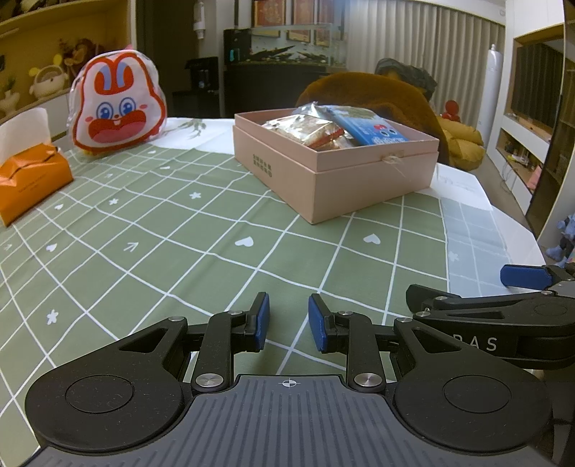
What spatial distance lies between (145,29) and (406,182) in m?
3.34

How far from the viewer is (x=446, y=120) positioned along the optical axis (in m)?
1.87

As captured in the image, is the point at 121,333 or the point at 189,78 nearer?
the point at 121,333

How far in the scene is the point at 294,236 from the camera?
9.15 inches

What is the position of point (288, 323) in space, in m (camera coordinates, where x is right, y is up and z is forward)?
(0.000, -0.054, 0.163)

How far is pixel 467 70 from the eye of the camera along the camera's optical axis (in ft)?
9.91

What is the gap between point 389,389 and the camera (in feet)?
0.19

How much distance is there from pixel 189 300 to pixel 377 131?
29.1 centimetres

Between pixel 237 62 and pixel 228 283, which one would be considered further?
pixel 237 62

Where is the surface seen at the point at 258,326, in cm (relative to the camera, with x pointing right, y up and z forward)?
(-1.2, -3.7, 10.7)

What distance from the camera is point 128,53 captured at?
36.9 cm

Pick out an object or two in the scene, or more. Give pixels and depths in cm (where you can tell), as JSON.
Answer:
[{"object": "orange tissue pack", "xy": [31, 179]}, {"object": "rabbit-faced bag", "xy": [119, 107], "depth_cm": 40.3}]

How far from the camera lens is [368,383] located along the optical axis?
0.194ft

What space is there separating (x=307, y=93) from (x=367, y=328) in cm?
82.9

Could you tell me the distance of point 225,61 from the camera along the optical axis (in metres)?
1.98

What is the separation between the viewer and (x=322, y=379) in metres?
0.06

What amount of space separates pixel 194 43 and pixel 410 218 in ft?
8.69

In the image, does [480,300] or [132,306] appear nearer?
[480,300]
